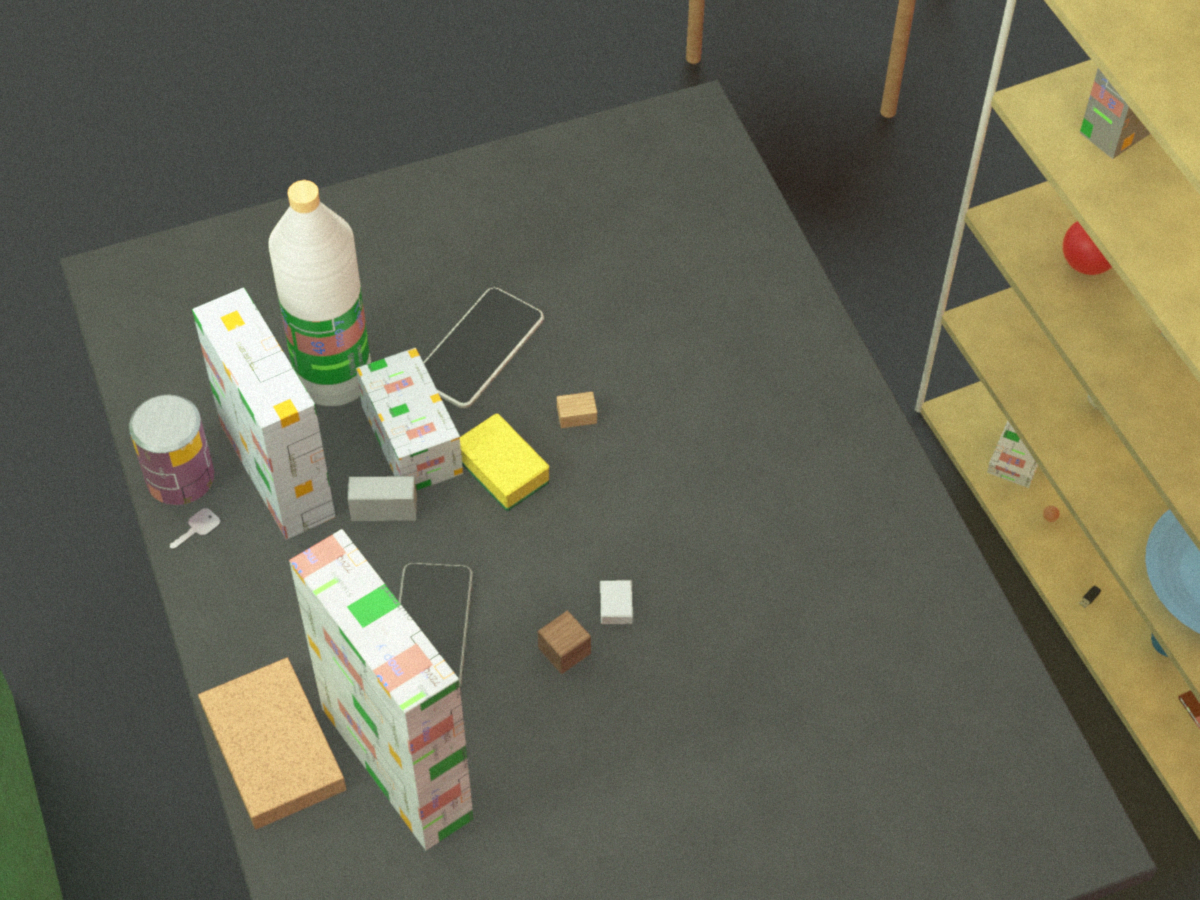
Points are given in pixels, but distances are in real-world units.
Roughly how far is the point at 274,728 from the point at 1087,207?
132.1cm

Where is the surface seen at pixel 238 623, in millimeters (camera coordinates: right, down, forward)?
(-377, 181, 2202)

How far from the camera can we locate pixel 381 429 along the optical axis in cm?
227.9

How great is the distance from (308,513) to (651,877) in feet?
1.762

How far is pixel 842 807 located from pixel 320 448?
2.099 feet

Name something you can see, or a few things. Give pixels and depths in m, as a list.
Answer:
- block (576, 410): 2.332 m
- key (199, 526): 2.265 m

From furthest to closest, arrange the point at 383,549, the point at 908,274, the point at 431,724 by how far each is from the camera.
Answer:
1. the point at 908,274
2. the point at 383,549
3. the point at 431,724

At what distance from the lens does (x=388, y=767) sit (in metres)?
2.006

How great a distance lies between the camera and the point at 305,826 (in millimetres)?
2075

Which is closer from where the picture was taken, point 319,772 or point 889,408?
point 319,772

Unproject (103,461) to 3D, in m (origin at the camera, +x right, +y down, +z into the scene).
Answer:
(-0.810, 0.019, 3.441)

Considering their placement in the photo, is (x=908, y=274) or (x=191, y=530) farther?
(x=908, y=274)

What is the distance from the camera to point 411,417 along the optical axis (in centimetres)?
226.2

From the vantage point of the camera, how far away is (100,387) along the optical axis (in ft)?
7.780

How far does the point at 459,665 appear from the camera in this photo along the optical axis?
2.167m

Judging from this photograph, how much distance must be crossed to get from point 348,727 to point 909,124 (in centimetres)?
215.5

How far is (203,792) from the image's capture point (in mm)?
3113

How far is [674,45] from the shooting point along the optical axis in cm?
398.0
